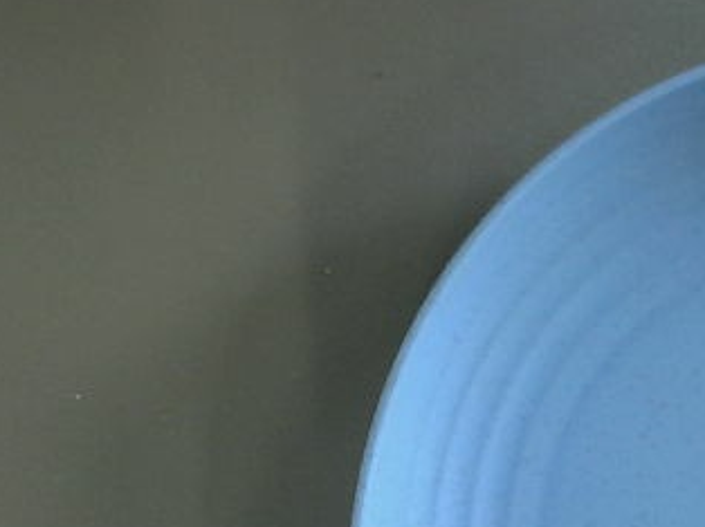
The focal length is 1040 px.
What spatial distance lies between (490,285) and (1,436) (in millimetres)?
113

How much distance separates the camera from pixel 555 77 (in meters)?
0.25

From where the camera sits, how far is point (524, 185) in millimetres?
216

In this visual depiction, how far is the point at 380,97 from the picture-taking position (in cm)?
24.3

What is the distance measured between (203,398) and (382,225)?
5.7cm

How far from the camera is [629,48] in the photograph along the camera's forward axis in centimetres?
25.0

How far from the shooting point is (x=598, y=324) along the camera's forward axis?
0.24 meters

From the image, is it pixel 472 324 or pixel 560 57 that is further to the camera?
pixel 560 57

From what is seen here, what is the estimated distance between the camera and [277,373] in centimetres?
23.9

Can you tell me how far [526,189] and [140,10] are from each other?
98mm

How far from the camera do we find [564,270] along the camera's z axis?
238 millimetres

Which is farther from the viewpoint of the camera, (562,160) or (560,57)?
(560,57)

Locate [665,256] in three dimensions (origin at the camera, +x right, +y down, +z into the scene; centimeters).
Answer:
(7.1, -0.2, 24.4)

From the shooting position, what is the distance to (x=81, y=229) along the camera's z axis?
0.769 ft

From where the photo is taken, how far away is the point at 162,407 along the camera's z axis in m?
0.23

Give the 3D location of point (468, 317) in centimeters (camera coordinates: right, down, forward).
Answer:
(2.4, 1.1, 22.5)

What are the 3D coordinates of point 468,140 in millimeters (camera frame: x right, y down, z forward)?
(27, -29, 245)

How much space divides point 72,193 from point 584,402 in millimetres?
126

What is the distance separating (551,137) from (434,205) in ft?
0.10

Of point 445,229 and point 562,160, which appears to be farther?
point 445,229

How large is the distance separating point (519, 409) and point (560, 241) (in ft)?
0.13
